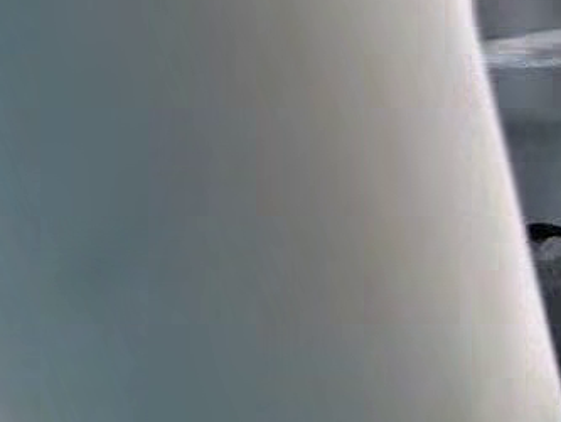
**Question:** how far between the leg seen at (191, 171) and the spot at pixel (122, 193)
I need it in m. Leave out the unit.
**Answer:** 0.006

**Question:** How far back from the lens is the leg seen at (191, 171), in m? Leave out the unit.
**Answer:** 0.058

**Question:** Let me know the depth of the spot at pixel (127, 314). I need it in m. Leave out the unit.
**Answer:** 0.061

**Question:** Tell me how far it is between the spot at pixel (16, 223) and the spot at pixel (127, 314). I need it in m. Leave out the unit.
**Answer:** 0.013

